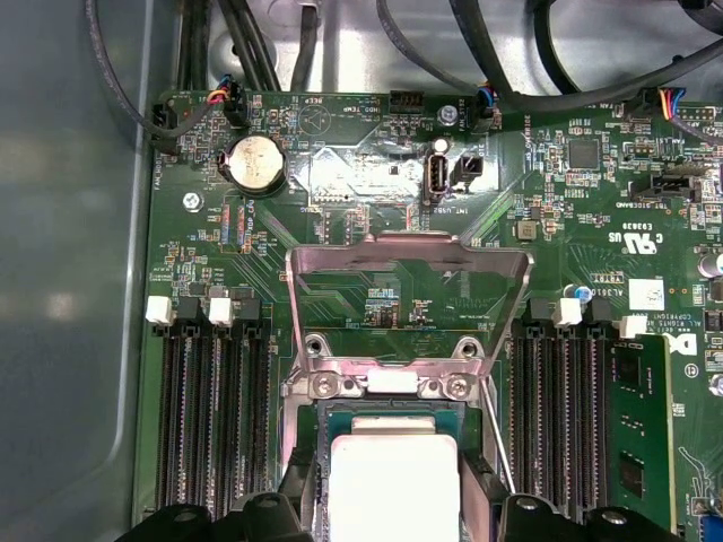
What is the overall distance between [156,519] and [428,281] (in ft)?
0.360

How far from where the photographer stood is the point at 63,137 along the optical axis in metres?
0.122

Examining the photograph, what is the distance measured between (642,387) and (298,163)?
0.455 ft

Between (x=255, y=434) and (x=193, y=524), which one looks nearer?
(x=193, y=524)

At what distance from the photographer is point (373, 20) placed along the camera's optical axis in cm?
18.7

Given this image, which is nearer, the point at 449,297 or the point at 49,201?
the point at 49,201

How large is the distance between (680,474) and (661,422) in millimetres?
48

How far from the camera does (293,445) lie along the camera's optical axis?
6.18 inches

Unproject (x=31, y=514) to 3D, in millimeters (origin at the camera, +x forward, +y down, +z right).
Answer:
(112, 60, -84)

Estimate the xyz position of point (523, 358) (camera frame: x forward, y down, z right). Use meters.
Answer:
(0.159, 0.030, 0.058)

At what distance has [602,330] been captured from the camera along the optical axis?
151mm

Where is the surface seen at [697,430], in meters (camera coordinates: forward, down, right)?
(0.160, 0.056, 0.122)

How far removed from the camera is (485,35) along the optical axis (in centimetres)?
12.6

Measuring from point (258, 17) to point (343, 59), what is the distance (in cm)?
4.3

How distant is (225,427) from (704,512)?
0.173 meters

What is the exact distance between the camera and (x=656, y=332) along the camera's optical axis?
163mm

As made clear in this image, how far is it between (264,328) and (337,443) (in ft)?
0.154

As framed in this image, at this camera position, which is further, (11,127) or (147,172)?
(147,172)

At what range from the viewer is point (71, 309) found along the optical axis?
127mm

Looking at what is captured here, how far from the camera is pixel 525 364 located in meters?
0.159

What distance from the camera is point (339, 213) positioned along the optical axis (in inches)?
6.53

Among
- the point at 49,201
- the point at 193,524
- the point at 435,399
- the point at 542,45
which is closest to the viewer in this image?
the point at 193,524

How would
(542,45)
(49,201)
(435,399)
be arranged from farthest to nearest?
(542,45) > (435,399) > (49,201)
